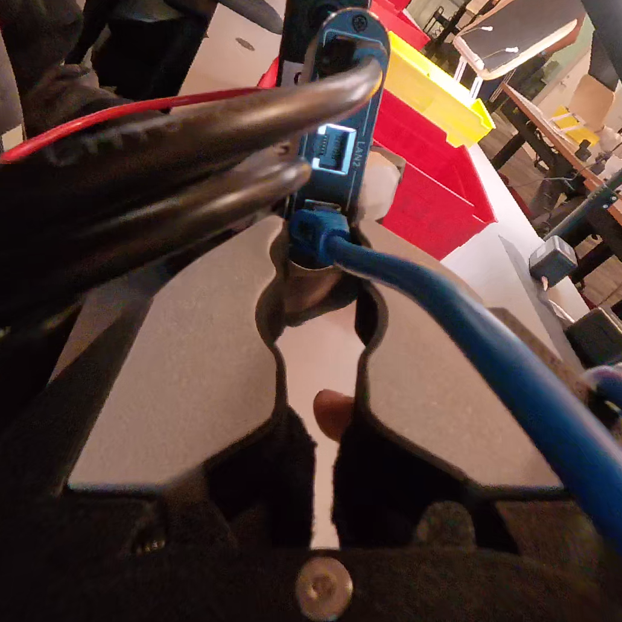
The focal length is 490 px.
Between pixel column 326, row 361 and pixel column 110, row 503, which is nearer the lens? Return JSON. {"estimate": "pixel column 110, row 503"}
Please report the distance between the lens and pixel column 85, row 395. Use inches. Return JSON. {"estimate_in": 3.1}
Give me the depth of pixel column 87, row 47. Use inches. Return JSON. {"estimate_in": 40.8}
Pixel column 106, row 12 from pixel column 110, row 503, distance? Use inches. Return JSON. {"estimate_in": 46.7}
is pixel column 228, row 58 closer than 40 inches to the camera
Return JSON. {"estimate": true}
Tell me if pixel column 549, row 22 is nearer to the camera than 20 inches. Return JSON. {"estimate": false}
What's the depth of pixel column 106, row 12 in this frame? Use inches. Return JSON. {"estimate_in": 38.0}
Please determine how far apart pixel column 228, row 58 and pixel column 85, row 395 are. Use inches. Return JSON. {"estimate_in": 28.0}
